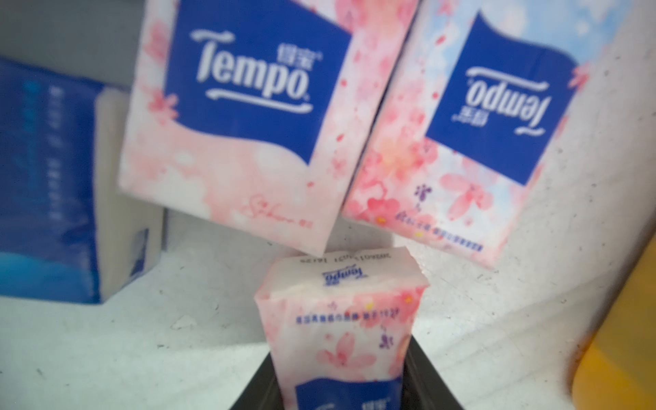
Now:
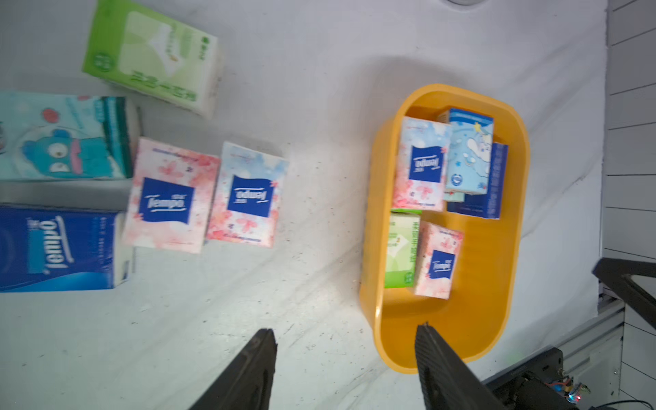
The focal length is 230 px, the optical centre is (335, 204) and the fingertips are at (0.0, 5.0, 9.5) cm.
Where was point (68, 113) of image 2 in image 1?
out of view
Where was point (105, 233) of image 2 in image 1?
[62, 146]
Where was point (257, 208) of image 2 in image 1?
[509, 151]
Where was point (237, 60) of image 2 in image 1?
out of view
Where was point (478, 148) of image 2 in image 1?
out of view
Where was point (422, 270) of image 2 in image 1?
out of view
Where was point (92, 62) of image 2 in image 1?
out of view
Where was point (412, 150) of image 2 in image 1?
out of view
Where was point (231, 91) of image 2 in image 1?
out of view
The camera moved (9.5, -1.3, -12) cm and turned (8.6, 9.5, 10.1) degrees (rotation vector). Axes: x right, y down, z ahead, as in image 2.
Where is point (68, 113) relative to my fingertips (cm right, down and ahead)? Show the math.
In image 1: out of view, so can't triangulate
Depth by eye: about 14.5 cm
Right of the camera: about -16.9 cm
Down from the camera: about -5.4 cm
From the fingertips = (right, down, depth) - fingertips = (-16.9, -5.4, 14.5) - (0.0, 5.0, 9.5) = (-16.9, -10.4, 5.0) cm
Would closing now pinch that exact spot? no
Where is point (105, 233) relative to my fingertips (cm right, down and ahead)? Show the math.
In image 1: (62, 146)
Lens distortion: small
Corrected for the turn = (62, 146) rotated by (-8.6, -9.5, -10.1) degrees = (-54, 235)
Parallax in x = -54 - 105 = -159 px
Pixels from centre = -54 - 335 = -389 px
Depth = (focal length * move right - pixels from centre * move ahead) / parallax = (230 * 9.5 - (-389) * (-12)) / (-159) = (2185 - 4668) / (-159) = -2483 / (-159) = 15.6 cm
Right of the camera = (x - centre x) * depth / focal length = (105 - 335) * 15.6 / 230 = -15.6 cm
Down from the camera = (y - centre y) * depth / focal length = (233 - 204) * 15.6 / 230 = 2.0 cm
From the fingertips = (right, down, depth) - fingertips = (-15.6, 2.0, 15.6) - (0.0, 5.0, 9.5) = (-15.6, -3.0, 6.1) cm
Would closing now pinch that exact spot? no
